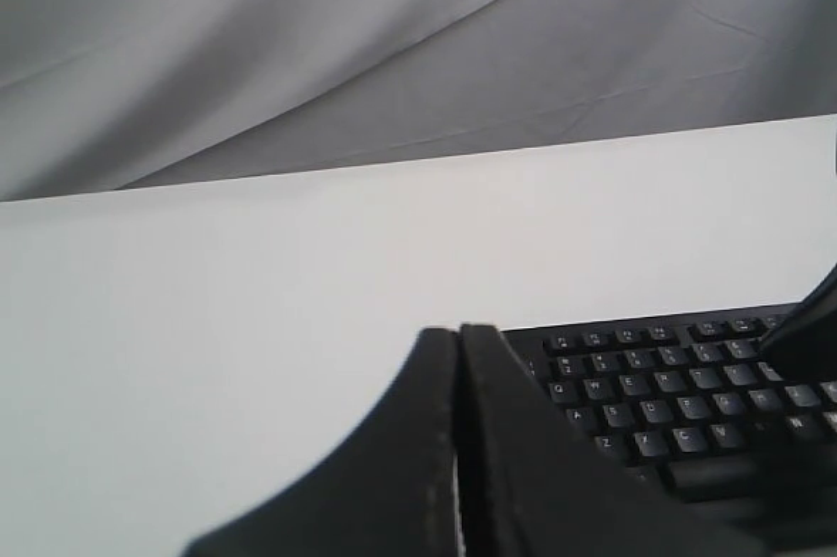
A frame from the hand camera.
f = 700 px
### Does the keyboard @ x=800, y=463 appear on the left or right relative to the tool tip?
Right.

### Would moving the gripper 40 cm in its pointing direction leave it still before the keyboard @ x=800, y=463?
no

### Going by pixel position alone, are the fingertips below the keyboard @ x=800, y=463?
No.

